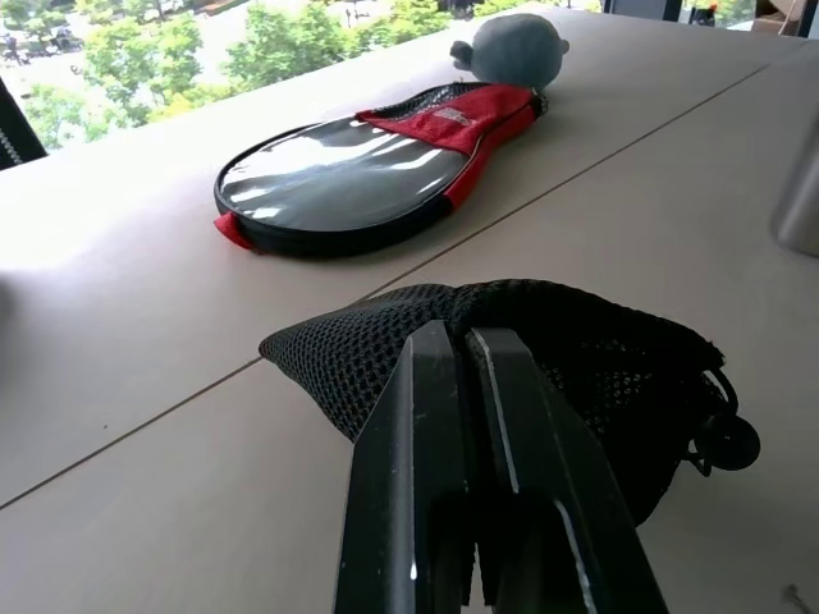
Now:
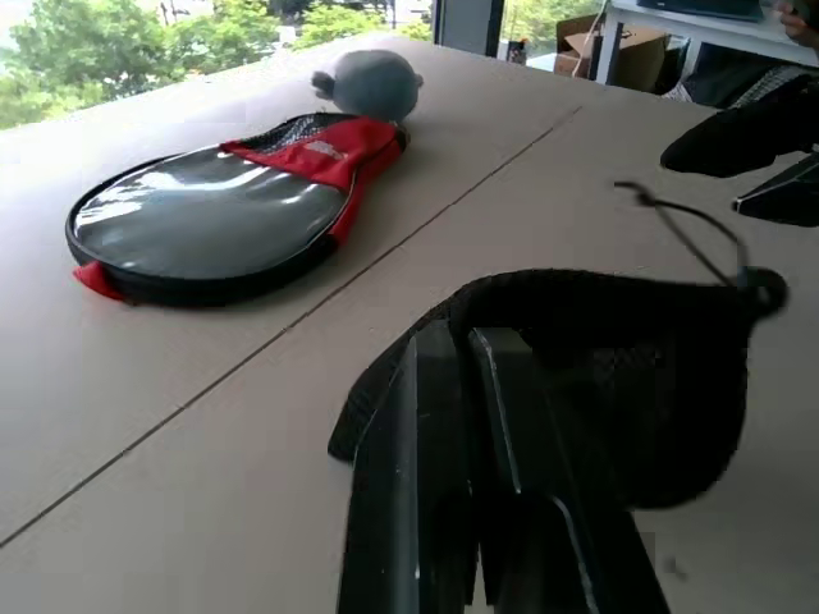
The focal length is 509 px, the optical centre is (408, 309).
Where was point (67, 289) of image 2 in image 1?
[211, 238]
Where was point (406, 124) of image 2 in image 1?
[547, 92]
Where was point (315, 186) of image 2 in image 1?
[438, 151]
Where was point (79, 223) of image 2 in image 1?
[226, 181]
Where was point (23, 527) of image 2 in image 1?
[138, 421]
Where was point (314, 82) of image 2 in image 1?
[452, 52]
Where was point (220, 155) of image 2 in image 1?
[354, 123]
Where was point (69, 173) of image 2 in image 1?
[232, 144]
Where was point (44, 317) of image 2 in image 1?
[188, 259]
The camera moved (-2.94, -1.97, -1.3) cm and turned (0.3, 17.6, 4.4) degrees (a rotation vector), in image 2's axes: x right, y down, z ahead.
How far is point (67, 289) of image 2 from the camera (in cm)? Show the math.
Match in image 1: (211, 238)
Lens distortion: small
Corrected for the turn = (211, 238) rotated by (-0.3, -17.6, -4.4) degrees = (-7, 252)
Parallax in x = -7 - 67 = -74 px
Pixels from centre = -7 - 408 = -415 px
Depth = (focal length × move right - pixels from centre × move ahead) / parallax = (509 × (-2.94) - (-415) × (-1.3)) / (-74) = (-1496.46 - 539.5) / (-74) = -2035.96 / (-74) = 27.5 cm
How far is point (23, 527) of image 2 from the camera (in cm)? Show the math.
Match in image 1: (138, 421)
Lens distortion: small
Corrected for the turn = (138, 421) rotated by (-0.3, -17.6, -4.4) degrees = (-98, 486)
Parallax in x = -98 - 23 = -121 px
Pixels from centre = -98 - 408 = -506 px
Depth = (focal length × move right - pixels from centre × move ahead) / parallax = (509 × (-2.94) - (-506) × (-1.3)) / (-121) = (-1496.46 - 657.8) / (-121) = -2154.26 / (-121) = 17.8 cm
